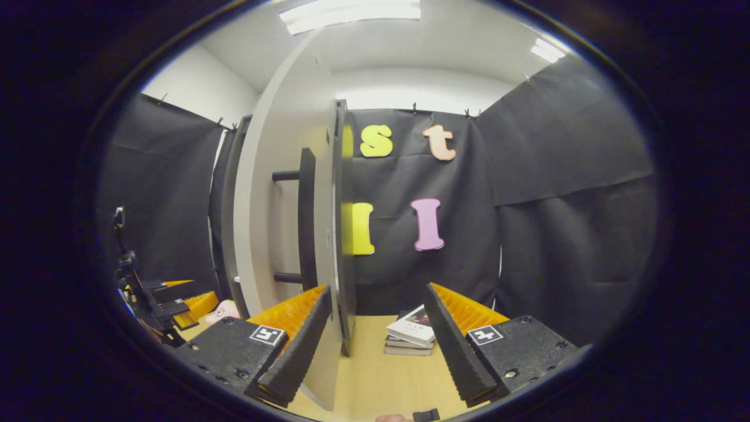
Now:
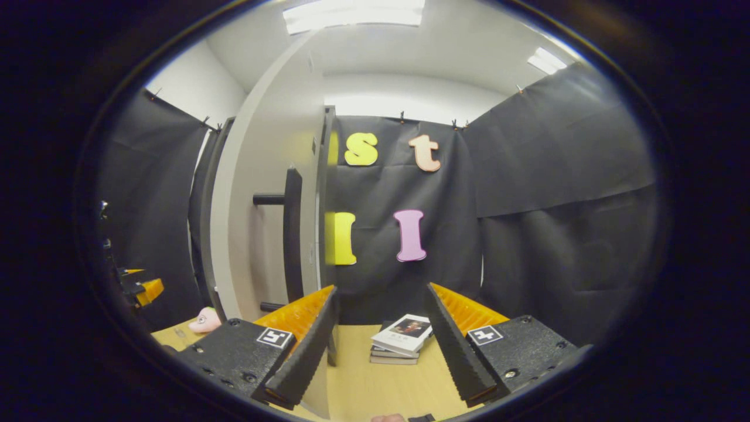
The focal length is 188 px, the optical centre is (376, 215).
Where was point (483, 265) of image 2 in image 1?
[501, 254]
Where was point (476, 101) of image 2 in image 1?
[486, 91]
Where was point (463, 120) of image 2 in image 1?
[475, 109]
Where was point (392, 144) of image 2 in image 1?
[406, 135]
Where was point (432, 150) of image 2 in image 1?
[447, 139]
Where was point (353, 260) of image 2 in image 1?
[371, 250]
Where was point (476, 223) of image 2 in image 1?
[493, 211]
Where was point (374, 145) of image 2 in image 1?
[388, 136]
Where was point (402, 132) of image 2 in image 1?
[415, 122]
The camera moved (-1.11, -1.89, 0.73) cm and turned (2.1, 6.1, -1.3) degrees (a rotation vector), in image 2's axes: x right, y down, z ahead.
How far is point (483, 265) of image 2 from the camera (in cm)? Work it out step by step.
Match in image 1: (501, 254)
Lens distortion: too large to triangulate
Estimated depth ≈ 77.4 cm
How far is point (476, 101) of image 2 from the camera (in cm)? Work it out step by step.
Match in image 1: (486, 91)
Lens distortion: too large to triangulate
Estimated depth ≈ 96.4 cm
